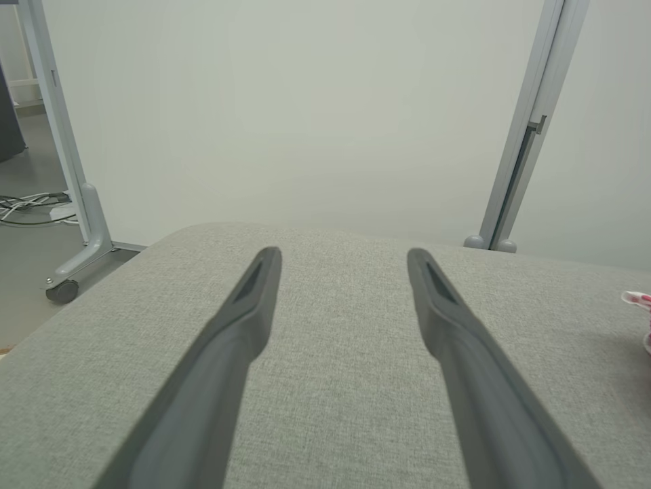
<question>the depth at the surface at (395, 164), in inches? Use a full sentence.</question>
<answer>Relative to the camera, the surface at (395, 164) sits at a depth of 27.2 inches.</answer>
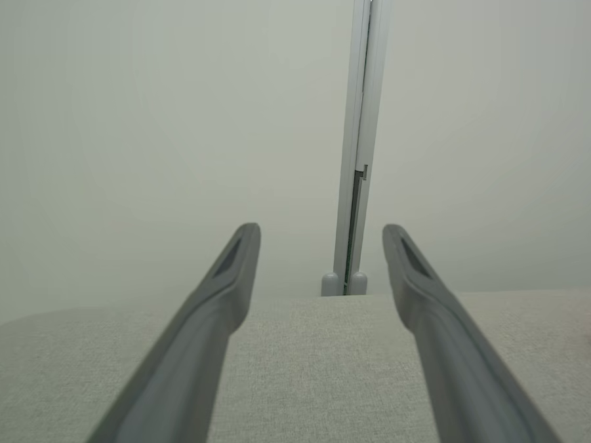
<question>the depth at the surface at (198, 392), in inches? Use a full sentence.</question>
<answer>Relative to the camera, the surface at (198, 392) sits at a depth of 2.5 inches.</answer>
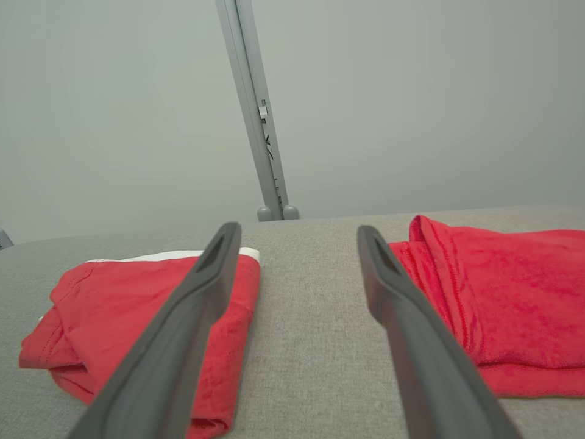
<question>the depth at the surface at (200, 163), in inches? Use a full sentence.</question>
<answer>Relative to the camera, the surface at (200, 163) sits at a depth of 29.8 inches.</answer>
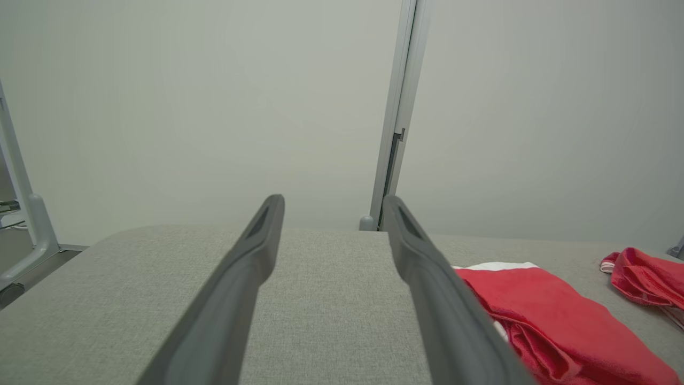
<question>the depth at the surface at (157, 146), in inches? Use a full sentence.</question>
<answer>Relative to the camera, the surface at (157, 146) sits at a depth of 27.3 inches.</answer>
